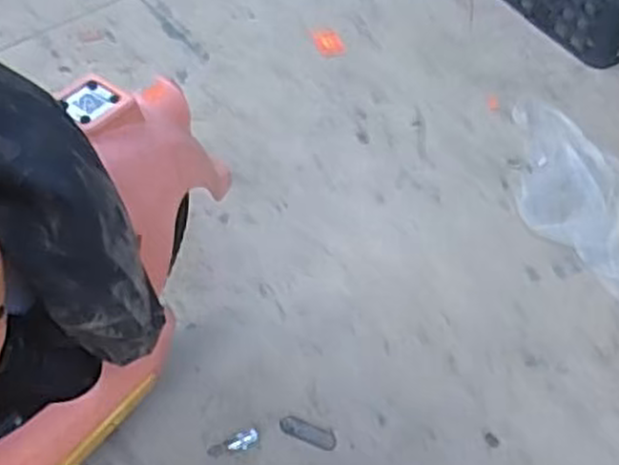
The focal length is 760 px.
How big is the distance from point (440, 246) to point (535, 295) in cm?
14.8

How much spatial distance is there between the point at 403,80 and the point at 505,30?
0.815 feet

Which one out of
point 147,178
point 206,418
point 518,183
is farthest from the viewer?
point 518,183

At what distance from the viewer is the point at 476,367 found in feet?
3.232

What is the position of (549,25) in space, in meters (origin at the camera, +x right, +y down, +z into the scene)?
(0.460, -0.396, 1.453)

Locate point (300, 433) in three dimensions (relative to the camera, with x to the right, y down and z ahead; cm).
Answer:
(-1.0, 24.0, 91.8)

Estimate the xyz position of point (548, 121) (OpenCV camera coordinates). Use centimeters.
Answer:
(40.3, -18.6, 128.2)

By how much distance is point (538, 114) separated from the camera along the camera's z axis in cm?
129.6

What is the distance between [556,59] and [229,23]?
61.2cm

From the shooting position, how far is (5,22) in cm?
138.6

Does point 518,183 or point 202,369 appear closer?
point 202,369

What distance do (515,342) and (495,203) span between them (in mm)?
243

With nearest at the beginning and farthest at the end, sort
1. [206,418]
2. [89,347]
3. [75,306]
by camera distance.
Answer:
[75,306] → [89,347] → [206,418]

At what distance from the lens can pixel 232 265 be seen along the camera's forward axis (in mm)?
1076

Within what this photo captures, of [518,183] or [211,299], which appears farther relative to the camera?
[518,183]

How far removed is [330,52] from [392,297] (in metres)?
0.555

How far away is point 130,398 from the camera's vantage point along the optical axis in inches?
28.18

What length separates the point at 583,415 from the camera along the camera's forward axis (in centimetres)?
94.3

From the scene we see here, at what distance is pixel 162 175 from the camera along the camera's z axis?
67.7cm

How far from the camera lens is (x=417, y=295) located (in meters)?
1.050

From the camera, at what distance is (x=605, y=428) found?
0.930 m

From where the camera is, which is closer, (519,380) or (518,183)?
(519,380)

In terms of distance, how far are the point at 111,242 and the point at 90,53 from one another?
0.972 metres
